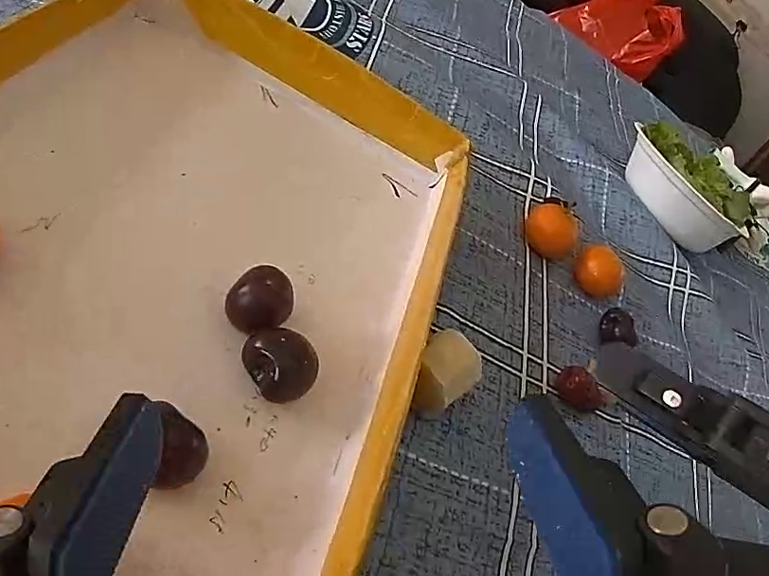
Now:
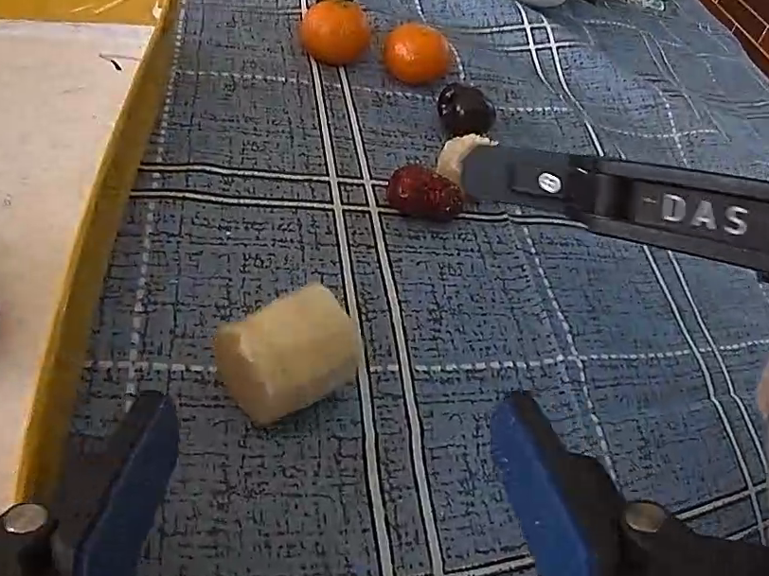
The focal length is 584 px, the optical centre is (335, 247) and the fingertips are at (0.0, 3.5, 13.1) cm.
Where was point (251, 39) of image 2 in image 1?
[490, 207]
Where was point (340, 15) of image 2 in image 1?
[562, 223]
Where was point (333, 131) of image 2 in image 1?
[531, 314]
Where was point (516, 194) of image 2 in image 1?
[639, 397]
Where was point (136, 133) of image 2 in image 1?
[433, 279]
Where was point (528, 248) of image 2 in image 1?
[626, 449]
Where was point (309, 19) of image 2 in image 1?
[537, 213]
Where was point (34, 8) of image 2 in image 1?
[337, 103]
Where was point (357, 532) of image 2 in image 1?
out of view
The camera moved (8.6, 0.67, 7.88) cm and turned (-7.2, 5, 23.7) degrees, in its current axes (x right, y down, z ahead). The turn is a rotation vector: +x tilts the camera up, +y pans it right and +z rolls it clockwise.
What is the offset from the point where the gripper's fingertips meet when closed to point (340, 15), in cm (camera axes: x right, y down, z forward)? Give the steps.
In image 1: (562, 223)
Lens distortion: too large to triangulate
Estimated depth ~ 28.0 cm
Right of the camera ~ 0.2 cm
Down from the camera ~ -11.8 cm
From the fingertips = (right, down, depth) - fingertips = (0.2, -11.8, 28.0) - (0.0, 3.5, 13.1) = (0.2, -15.3, 14.9) cm
If I closed now, would that point be between the fingertips? no
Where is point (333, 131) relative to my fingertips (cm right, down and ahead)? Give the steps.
In image 1: (531, 314)
Lens distortion: too large to triangulate
Estimated depth ~ 25.9 cm
Right of the camera = (x - centre x) * depth / focal length = (333 - 335) * 25.9 / 584 = -0.1 cm
Down from the camera = (y - centre y) * depth / focal length = (131 - 247) * 25.9 / 584 = -5.1 cm
From the fingertips = (right, down, depth) - fingertips = (-0.1, -5.1, 25.9) - (0.0, 3.5, 13.1) = (-0.1, -8.6, 12.8) cm
If I closed now, would that point be between the fingertips? no
